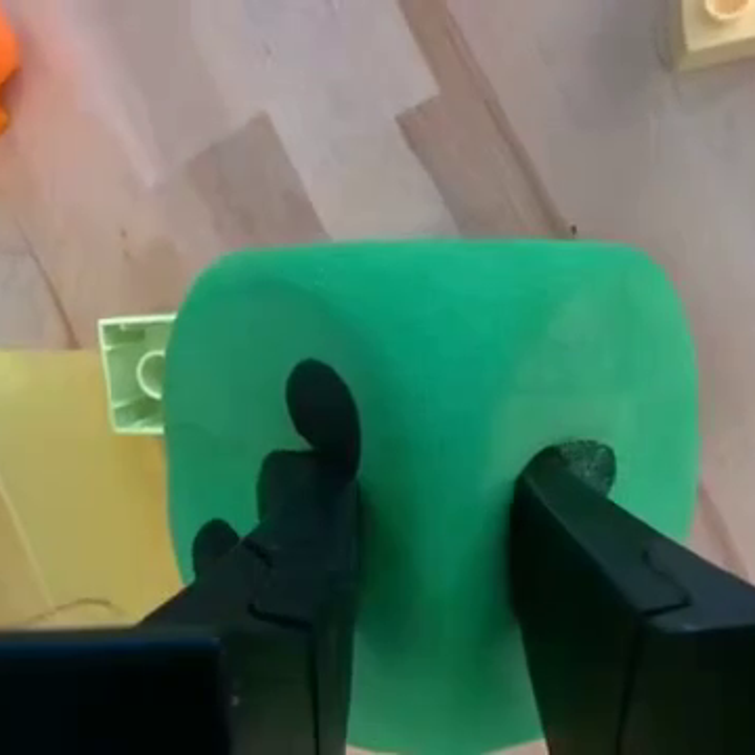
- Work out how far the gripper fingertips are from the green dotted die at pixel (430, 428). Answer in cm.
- The separation between the fingertips and the green dotted die at pixel (430, 428) measures 2.4 centimeters.
